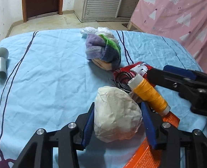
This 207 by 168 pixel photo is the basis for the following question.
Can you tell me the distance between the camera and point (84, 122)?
0.09 m

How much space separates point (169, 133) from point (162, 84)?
6.1cm

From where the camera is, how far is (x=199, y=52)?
0.85m

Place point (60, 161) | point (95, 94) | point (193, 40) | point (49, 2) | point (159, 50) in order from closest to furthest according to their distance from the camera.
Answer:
point (60, 161)
point (95, 94)
point (159, 50)
point (193, 40)
point (49, 2)

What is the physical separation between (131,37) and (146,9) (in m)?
1.51

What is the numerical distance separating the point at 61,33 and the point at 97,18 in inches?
78.68

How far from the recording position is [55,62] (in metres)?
0.16

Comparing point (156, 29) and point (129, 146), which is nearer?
point (129, 146)

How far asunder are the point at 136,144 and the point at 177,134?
0.208 ft

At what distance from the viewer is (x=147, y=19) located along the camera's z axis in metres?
1.31

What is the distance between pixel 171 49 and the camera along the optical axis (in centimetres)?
26.2

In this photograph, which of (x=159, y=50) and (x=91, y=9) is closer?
(x=159, y=50)

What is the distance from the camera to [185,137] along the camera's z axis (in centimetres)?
5.7

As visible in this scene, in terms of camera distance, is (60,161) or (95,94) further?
(95,94)

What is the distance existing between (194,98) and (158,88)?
106mm

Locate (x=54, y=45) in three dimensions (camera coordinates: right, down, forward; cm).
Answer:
(-9.4, -7.1, 18.4)

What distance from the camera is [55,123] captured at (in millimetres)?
111

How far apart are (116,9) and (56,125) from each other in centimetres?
231.9

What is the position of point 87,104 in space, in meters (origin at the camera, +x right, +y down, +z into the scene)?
(-0.020, 0.026, 0.132)

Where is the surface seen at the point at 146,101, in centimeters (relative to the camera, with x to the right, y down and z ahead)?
(4.4, 1.8, 10.6)

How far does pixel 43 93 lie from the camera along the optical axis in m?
0.13

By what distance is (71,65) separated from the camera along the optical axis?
0.540 ft

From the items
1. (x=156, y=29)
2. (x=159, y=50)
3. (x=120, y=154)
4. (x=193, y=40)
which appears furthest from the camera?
(x=156, y=29)
